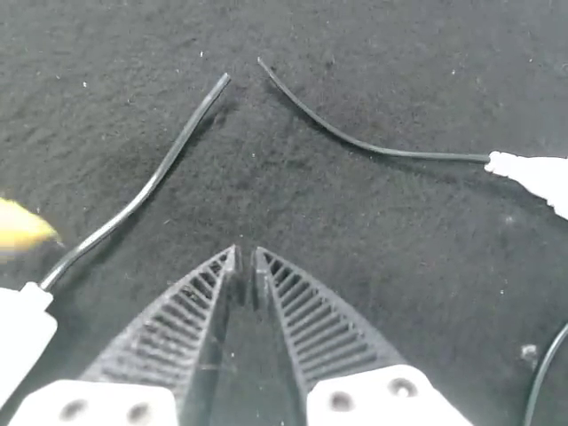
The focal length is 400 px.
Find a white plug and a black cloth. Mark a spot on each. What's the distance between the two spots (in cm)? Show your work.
White plug: pixel (532, 173), depth ≈ 18.3 cm
Black cloth: pixel (373, 204), depth ≈ 19.2 cm
Gap across the image ≈ 7.1 cm
Depth gap = 19.2 − 18.3 = 0.9 cm
Distance = √(gap across the image² + depth gap²) = √(7.1² + 0.9²) = 7.2 cm
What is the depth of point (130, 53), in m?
0.216
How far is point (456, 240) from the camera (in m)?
0.186
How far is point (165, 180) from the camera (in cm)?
19.5
